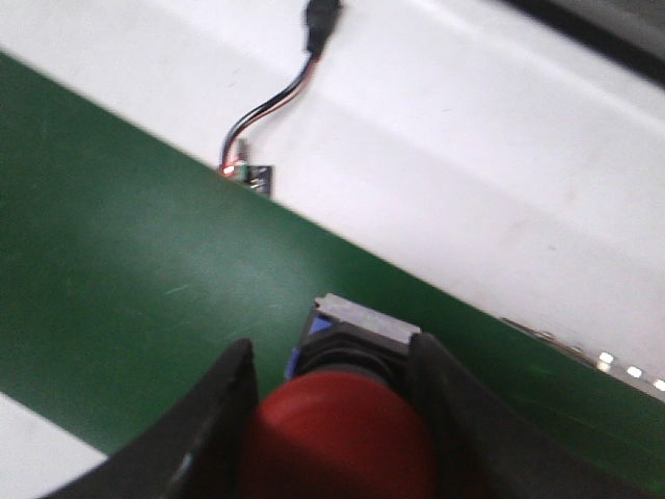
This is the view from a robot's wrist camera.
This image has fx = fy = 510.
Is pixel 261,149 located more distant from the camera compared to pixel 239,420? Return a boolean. True
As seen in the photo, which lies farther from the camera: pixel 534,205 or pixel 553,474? Pixel 534,205
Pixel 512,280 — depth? 309 mm
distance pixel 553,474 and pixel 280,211 199 mm
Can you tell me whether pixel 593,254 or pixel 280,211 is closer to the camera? Pixel 280,211
